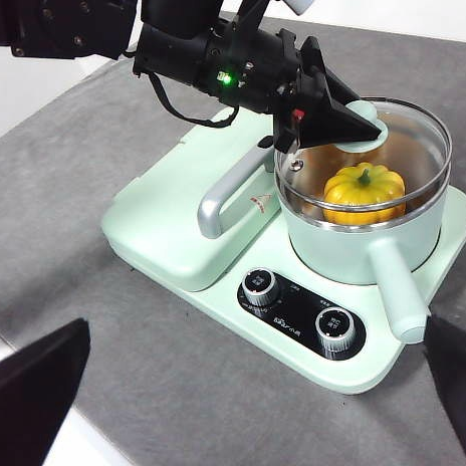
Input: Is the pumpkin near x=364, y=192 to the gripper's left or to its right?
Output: right
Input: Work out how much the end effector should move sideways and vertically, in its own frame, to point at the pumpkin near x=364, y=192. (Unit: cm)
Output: right 10.4 cm, down 5.8 cm
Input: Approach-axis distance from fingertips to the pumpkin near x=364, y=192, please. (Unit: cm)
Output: approximately 31.6 cm
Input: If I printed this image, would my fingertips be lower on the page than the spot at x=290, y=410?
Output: no
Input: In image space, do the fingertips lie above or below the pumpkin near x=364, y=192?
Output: below
